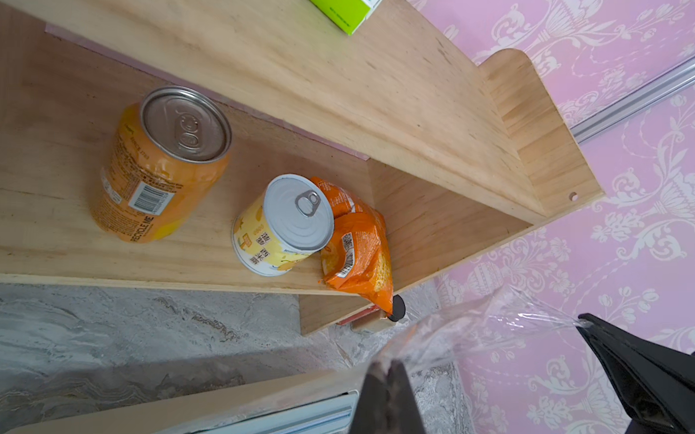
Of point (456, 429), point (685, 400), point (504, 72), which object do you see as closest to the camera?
point (685, 400)

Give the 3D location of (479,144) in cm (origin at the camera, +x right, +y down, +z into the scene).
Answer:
(11.0, -5.7, 26.5)

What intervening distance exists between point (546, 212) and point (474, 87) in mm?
141

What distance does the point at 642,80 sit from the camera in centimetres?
57.5

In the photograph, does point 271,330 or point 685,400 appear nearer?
point 685,400

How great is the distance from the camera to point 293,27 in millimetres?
157

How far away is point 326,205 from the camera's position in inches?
13.80

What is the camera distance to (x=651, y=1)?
42.0cm

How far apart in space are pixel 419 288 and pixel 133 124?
0.74 meters

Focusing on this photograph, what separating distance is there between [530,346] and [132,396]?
28.96 inches

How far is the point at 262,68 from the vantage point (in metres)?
0.13

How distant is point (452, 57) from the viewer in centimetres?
33.3

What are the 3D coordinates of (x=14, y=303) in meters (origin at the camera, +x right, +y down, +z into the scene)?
(-0.344, 0.082, 0.406)

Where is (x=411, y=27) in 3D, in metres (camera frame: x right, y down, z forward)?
(0.057, -0.158, 0.282)

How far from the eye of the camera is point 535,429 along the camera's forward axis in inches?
28.61

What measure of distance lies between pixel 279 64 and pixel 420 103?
11.5 cm

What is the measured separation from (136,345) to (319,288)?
243 mm

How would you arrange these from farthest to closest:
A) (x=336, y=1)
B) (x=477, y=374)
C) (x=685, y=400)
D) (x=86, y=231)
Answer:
(x=477, y=374) > (x=86, y=231) > (x=685, y=400) > (x=336, y=1)

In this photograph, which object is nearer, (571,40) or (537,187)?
(537,187)

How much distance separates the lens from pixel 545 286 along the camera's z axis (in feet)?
2.41

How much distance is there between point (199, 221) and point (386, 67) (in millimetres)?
220

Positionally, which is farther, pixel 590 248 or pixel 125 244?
pixel 590 248

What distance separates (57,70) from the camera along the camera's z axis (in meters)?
0.30
